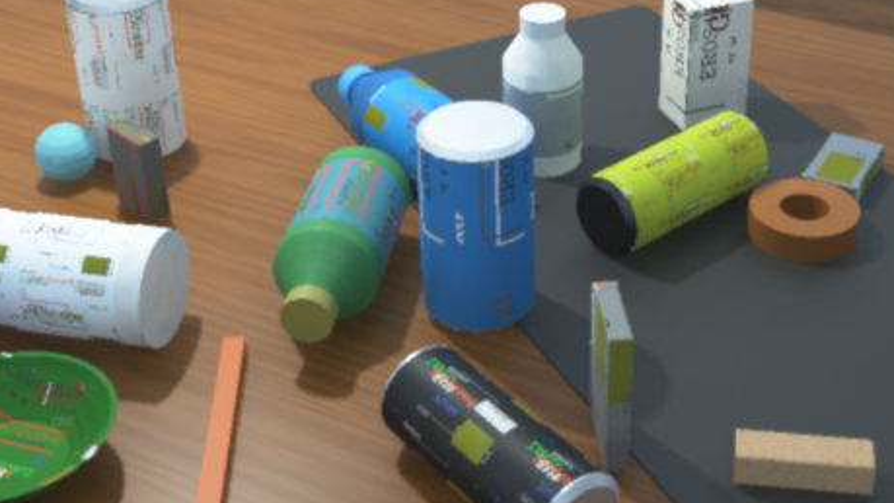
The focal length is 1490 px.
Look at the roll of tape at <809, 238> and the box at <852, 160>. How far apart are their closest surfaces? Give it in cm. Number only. 0.9
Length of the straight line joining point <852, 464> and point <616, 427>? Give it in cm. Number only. 11.9
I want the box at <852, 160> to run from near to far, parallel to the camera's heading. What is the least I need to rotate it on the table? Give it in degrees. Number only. 32
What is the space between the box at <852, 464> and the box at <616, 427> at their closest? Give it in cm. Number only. 5.4
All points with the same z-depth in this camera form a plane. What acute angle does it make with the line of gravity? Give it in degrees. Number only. 34
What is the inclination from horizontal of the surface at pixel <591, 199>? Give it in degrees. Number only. 90
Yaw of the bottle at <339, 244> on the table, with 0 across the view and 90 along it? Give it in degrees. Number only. 80
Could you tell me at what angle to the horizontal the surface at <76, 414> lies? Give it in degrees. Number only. 41
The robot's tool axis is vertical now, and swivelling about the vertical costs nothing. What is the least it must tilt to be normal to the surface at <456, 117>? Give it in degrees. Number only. 0
